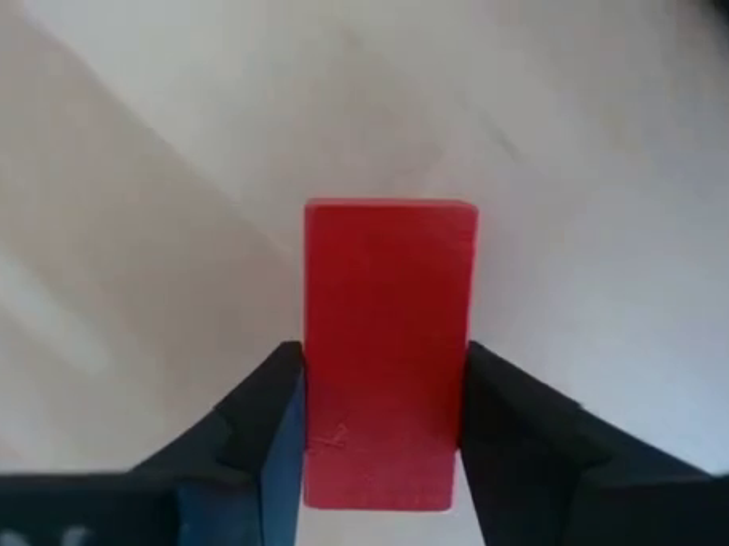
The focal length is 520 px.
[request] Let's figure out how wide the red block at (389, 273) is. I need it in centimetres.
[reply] 2.9 centimeters
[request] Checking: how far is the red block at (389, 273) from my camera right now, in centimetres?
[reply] 9.1 centimeters
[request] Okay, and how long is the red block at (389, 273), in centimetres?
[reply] 5.9 centimeters
